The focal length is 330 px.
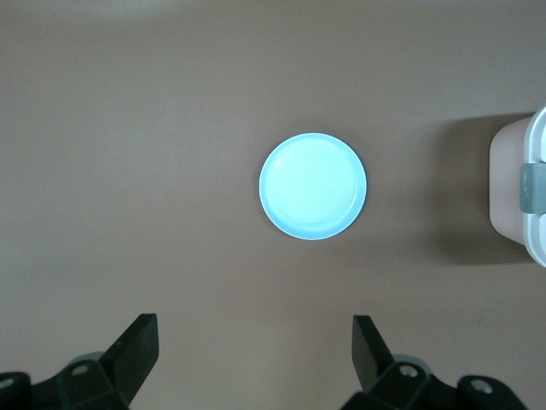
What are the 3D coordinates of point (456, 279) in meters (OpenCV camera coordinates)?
(0.328, 0.129, 0.595)

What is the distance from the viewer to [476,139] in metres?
0.563

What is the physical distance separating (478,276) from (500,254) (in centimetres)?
5.3

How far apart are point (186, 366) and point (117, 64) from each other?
22.97 inches

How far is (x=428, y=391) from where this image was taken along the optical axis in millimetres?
98

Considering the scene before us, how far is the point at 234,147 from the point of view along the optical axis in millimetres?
593

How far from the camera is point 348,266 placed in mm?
605

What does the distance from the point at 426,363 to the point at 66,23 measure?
906 mm

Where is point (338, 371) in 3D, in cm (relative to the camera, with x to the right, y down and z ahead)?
(12.0, 31.3, 63.1)

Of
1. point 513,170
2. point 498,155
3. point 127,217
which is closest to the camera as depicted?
point 513,170

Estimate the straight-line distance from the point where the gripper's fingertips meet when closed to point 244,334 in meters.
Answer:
0.506

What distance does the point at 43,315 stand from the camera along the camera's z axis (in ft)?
2.162

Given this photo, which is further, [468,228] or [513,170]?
[468,228]

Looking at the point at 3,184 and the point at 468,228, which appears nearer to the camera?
the point at 468,228

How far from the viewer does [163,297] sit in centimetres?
63.7

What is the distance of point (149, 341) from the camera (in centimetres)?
14.3

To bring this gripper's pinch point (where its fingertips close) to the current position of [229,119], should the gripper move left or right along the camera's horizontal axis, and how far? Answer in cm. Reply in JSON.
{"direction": "left", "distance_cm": 7.2}

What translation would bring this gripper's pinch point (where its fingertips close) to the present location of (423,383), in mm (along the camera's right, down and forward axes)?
(55, -9, -65)

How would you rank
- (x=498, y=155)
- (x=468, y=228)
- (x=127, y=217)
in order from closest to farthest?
(x=498, y=155)
(x=468, y=228)
(x=127, y=217)

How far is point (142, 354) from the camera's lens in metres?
0.135

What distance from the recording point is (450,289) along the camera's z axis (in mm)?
598

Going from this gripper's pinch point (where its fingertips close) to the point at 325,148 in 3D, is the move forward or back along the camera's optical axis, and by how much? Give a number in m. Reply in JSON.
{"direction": "forward", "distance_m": 0.411}

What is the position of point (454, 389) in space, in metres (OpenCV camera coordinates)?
(0.056, 0.057, 0.104)

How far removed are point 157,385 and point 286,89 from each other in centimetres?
62.6

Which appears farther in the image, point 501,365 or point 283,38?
point 501,365

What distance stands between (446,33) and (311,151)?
295 millimetres

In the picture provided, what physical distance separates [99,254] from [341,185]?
1.566 feet
